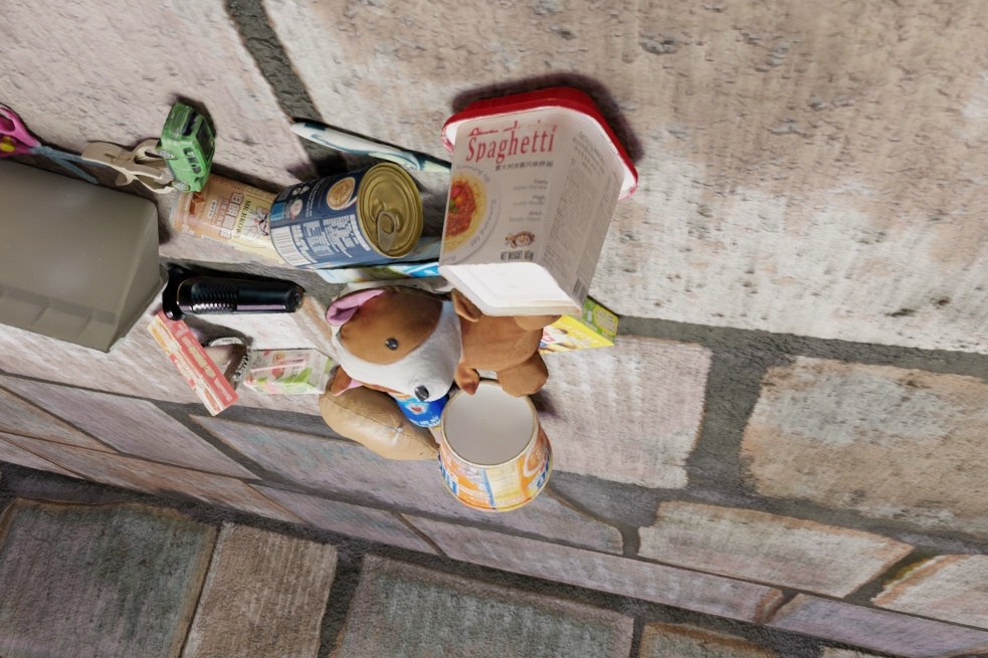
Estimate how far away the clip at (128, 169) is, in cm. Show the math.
Endpoints: (82, 152), (175, 190)
Actual size ≈ 8.9 cm
Size in pixels = sqrt((175 - 82)^2 + (190 - 152)^2) = 100 px
Focal length ≈ 920 px
Distance = focal length * actual size / size in pixels = 920 * 8.9 / 100 = 81.9 cm
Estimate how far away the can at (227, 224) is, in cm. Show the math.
Endpoints: (171, 224), (284, 260)
Actual size ≈ 10.5 cm
Size in pixels = sqrt((284 - 171)^2 + (260 - 224)^2) = 119 px
Distance = focal length * actual size / size in pixels = 920 * 10.5 / 119 = 81.2 cm
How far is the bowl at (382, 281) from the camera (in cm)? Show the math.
Endpoints: (331, 304), (437, 291)
Actual size ≈ 10.3 cm
Size in pixels = sqrt((437 - 331)^2 + (304 - 291)^2) = 107 px
Distance = focal length * actual size / size in pixels = 920 * 10.3 / 107 = 88.6 cm
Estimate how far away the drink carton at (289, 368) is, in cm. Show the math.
Endpoints: (247, 369), (332, 369)
Actual size ≈ 11.7 cm
Size in pixels = 332 - 247 = 85 px
Distance = focal length * actual size / size in pixels = 920 * 11.7 / 85 = 126.6 cm
